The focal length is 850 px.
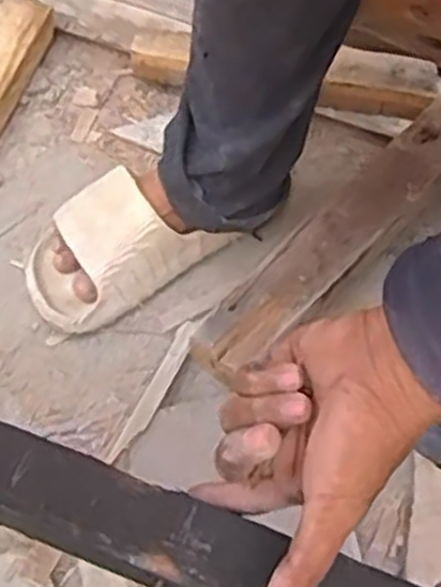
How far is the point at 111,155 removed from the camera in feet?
3.130

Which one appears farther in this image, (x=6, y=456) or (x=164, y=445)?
(x=164, y=445)

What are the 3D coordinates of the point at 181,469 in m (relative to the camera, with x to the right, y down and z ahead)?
(-0.034, 0.155, 0.734)

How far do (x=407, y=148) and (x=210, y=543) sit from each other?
1.878ft

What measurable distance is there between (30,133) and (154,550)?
620 mm

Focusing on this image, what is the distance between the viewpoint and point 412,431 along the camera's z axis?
1.271 feet

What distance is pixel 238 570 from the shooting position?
0.443 meters

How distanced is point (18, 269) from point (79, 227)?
96 millimetres

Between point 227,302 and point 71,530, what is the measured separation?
37.3 centimetres

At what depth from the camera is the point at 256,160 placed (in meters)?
0.813

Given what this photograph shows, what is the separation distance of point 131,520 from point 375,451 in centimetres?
15.0

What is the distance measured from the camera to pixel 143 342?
82.3 cm

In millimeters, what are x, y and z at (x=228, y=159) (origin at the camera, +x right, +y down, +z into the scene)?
(7, -121, 779)

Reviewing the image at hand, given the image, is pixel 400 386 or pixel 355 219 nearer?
pixel 400 386

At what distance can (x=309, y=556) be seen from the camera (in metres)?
0.399

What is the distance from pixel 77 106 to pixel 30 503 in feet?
2.027

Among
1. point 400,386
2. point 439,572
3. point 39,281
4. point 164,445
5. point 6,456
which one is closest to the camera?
point 400,386

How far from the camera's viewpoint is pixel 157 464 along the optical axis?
0.736 metres

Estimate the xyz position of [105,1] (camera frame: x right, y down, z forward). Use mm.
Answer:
(-144, -364, 1084)

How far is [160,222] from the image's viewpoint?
32.15 inches

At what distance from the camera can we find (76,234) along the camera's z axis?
0.823 meters

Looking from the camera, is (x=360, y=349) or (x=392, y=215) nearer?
(x=360, y=349)

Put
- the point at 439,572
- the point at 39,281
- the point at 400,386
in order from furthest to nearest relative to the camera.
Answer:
the point at 39,281, the point at 439,572, the point at 400,386
